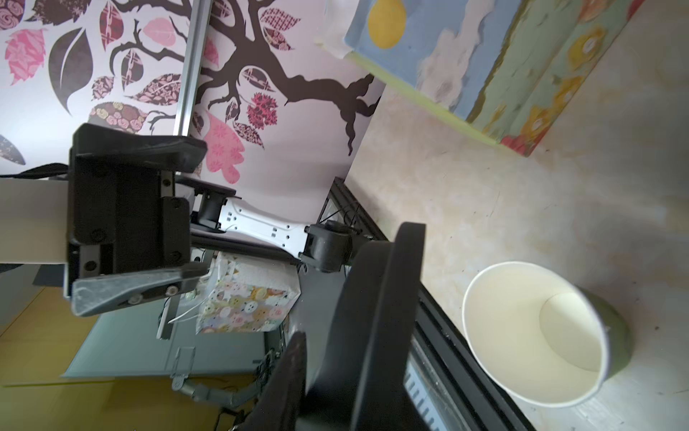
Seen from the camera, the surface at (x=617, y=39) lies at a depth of 24.5 cm.
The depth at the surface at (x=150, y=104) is 55.6 cm.
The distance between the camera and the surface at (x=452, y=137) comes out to 40.3 cm.
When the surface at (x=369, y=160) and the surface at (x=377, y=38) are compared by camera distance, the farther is the surface at (x=369, y=160).
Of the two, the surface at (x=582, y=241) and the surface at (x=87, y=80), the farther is the surface at (x=87, y=80).
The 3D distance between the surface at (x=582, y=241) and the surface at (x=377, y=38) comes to 26.4 cm.
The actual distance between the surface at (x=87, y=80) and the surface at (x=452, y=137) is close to 73.7 cm.
